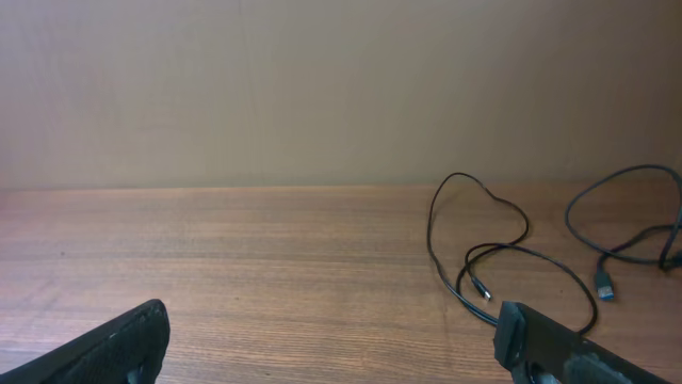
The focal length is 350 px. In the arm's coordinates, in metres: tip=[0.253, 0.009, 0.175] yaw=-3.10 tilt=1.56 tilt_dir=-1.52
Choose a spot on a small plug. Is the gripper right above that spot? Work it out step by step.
Small plug: pixel (602, 278)
Spot straight below the gripper: below the picture
Error right in the picture ~ 0.269 m
Error up in the picture ~ 0.223 m
Picture right, in the arm's axes = (cos(yaw), sin(yaw)) = (cos(-3.10), sin(-3.10)) = (-0.999, -0.042)
Picture up, in the arm's axes = (-sin(yaw), cos(yaw)) = (0.042, -0.999)
Move = error right * picture right + error up * picture up = 0.269 * (-0.999, -0.042) + 0.223 * (0.042, -0.999) = (-0.259, -0.234) m
Goal = tip + move = (0.253, 0.009) + (-0.259, -0.234) = (-0.006, -0.225) m
Length of the move = sqrt((-0.259)**2 + (-0.234)**2) = 0.349 m
Lined up (within 0.02 m)? 0.349 >= 0.02, so no
